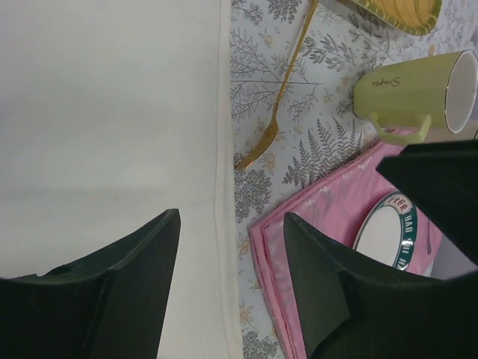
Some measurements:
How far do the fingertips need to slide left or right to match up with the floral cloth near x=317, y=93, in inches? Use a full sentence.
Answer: The lateral offset of the floral cloth near x=317, y=93 from the gripper fingertips is 3.9 in to the right.
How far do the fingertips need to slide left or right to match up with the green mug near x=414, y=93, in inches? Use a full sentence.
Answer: The lateral offset of the green mug near x=414, y=93 from the gripper fingertips is 7.5 in to the right.
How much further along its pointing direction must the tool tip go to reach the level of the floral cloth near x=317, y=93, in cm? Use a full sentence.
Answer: Along where the gripper points, the separation between its tips and the floral cloth near x=317, y=93 is 21.5 cm.
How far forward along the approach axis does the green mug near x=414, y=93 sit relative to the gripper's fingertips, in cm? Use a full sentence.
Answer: Depth-wise, along the approach, the green mug near x=414, y=93 lies in front of the fingers by 18.6 cm.
